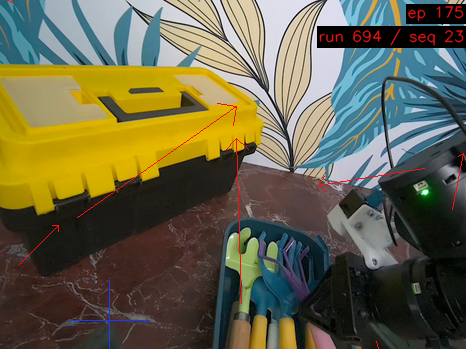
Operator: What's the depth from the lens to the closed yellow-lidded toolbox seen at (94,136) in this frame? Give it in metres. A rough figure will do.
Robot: 0.24
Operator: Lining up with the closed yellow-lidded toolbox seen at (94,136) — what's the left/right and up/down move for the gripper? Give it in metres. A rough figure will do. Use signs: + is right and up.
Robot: [-0.14, 0.02]
